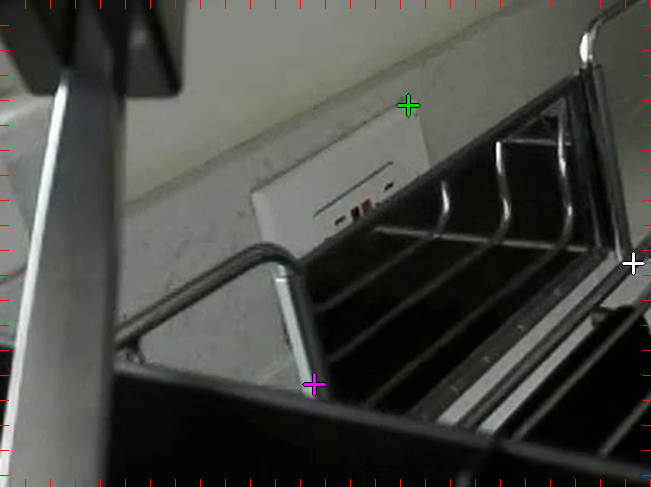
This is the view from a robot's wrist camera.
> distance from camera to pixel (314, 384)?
Its depth is about 27.7 centimetres.
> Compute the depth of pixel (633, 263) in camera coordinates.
I'd estimate 38.9 centimetres.
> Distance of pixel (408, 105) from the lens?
I'd estimate 63.4 centimetres.
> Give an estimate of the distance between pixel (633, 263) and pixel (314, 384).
roughly 15.3 centimetres
